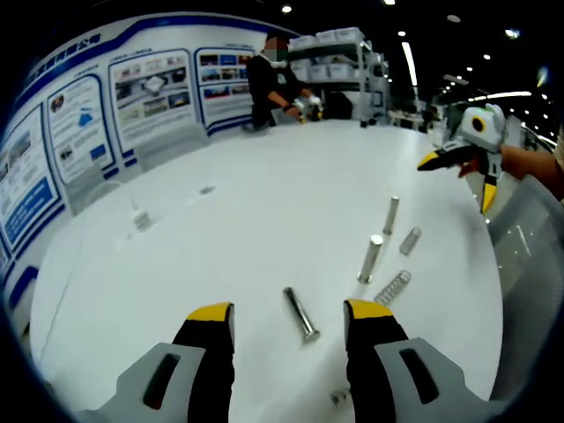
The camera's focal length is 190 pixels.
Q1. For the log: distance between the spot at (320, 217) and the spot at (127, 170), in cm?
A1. 198.1 cm

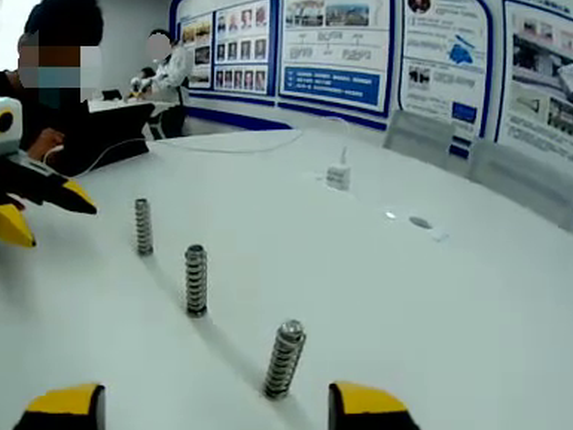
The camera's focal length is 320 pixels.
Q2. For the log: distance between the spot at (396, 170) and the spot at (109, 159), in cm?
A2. 69.6 cm

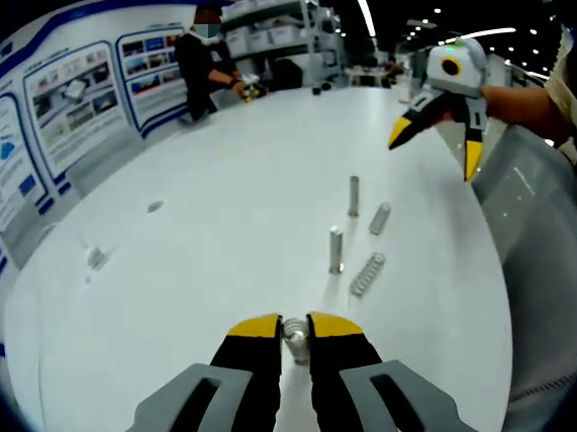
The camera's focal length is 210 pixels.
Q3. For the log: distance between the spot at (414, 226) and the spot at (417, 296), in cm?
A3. 10.4 cm

